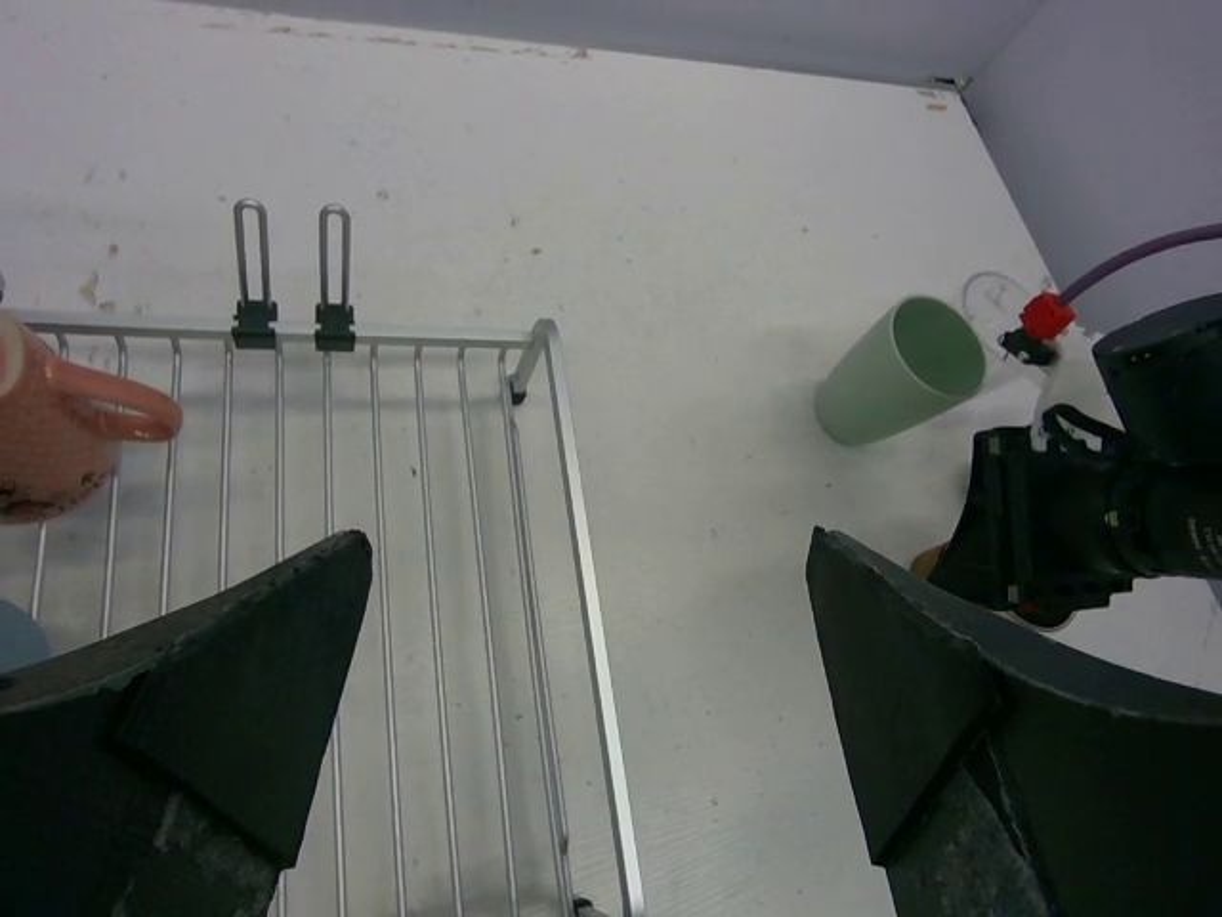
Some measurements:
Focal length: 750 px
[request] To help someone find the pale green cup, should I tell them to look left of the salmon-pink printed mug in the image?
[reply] No.
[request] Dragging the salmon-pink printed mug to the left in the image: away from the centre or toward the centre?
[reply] Away from the centre.
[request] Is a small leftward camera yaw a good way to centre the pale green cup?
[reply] No.
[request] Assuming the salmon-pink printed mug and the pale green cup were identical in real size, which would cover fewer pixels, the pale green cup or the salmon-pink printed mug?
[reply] The pale green cup.
